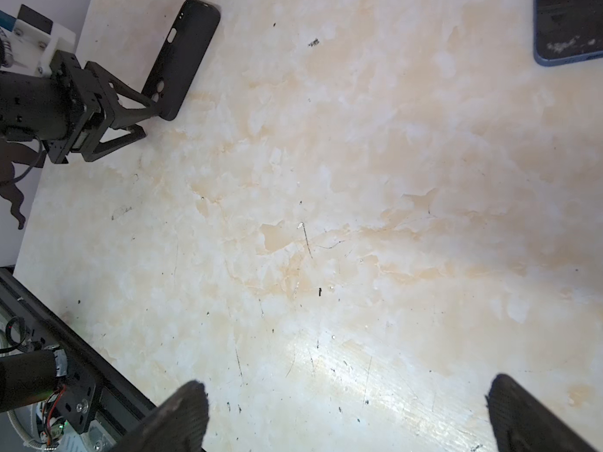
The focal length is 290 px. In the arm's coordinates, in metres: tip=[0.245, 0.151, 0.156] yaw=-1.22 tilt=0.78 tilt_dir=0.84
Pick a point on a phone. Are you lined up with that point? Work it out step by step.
Phone: at (600, 20)
Spot straight below the gripper: (422, 333)
Error right in the image ≈ 0.131 m
Error up in the image ≈ 0.196 m
Image right, in the arm's axes = (cos(yaw), sin(yaw)) = (cos(-1.22), sin(-1.22)) = (0.344, -0.939)
Image up, in the arm's axes = (-sin(yaw), cos(yaw)) = (0.939, 0.344)
Move = error right × image right + error up × image up = 0.131 × (0.344, -0.939) + 0.196 × (0.939, 0.344) = (0.229, -0.056) m
Target = tip + move = (0.245, 0.151) + (0.229, -0.056) = (0.474, 0.095) m
Distance to move = √(0.229² + (-0.056)²) = 0.236 m
Lined up (within 0.02 m)? 0.236 ≥ 0.02, so no
